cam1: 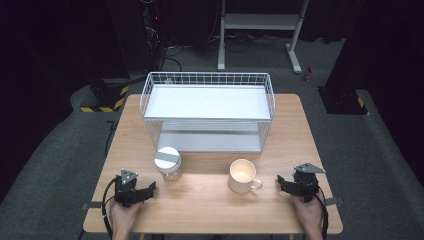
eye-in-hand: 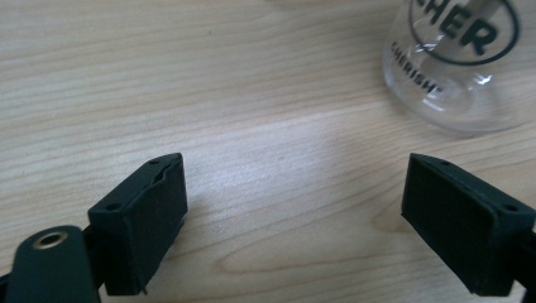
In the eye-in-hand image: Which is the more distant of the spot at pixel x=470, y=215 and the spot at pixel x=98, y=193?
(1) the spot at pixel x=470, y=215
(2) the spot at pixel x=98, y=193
(2)
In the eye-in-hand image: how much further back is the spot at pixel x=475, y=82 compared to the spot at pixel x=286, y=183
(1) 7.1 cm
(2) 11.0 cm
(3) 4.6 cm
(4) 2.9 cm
(4)
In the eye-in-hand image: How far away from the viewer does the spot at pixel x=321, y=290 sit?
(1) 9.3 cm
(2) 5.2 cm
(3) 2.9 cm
(1)
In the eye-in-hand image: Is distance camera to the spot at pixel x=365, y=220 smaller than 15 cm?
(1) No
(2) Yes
(2)
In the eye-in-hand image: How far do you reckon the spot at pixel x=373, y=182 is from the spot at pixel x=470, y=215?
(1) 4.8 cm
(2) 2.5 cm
(1)
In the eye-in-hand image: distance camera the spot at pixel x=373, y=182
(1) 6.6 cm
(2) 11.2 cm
(2)
